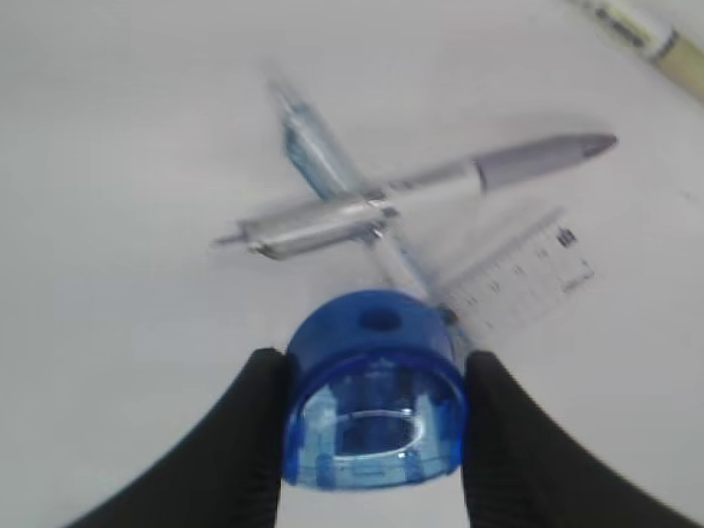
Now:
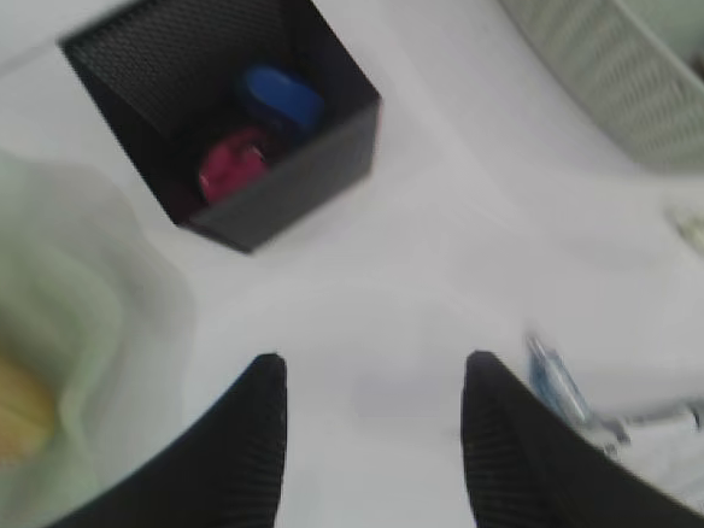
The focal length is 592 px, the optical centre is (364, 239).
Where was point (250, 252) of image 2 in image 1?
out of view
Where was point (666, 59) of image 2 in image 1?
out of view
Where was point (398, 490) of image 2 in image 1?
[133, 292]
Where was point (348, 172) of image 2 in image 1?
out of view
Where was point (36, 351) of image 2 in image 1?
out of view
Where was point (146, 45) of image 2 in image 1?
out of view
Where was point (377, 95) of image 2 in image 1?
out of view
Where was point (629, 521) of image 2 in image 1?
on the gripper
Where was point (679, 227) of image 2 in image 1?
out of view
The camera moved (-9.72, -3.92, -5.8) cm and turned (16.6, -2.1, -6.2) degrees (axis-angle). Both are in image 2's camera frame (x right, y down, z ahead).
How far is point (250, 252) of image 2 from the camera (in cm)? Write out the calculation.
In image 1: out of view, so can't triangulate
Estimated depth: about 27.7 cm
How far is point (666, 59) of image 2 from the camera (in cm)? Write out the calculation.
In image 1: out of view, so can't triangulate
Estimated depth: about 19.8 cm
